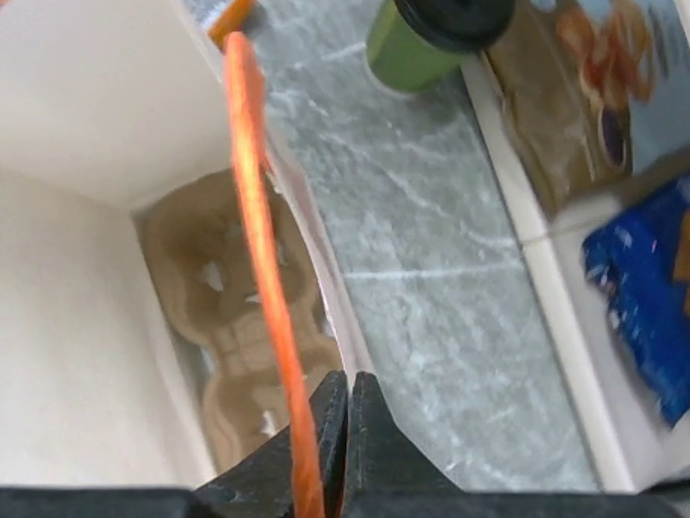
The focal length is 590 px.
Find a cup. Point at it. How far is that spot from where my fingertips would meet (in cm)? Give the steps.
Where the fingertips would meet: at (351, 385), depth ≈ 14.9 cm
Cup: at (446, 9), depth ≈ 37.8 cm
Ahead = object depth − fingertip depth = 37.8 − 14.9 = 22.9 cm
Right of the fingertips ≈ 5.3 cm
Down from the fingertips ≈ -21.2 cm
Distance = √(ahead² + right² + down²) = √(22.9² + 5.3² + (-21.2)²) = 31.7 cm
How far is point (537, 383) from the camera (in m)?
0.50
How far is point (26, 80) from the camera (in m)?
0.23
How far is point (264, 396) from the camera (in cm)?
36.1
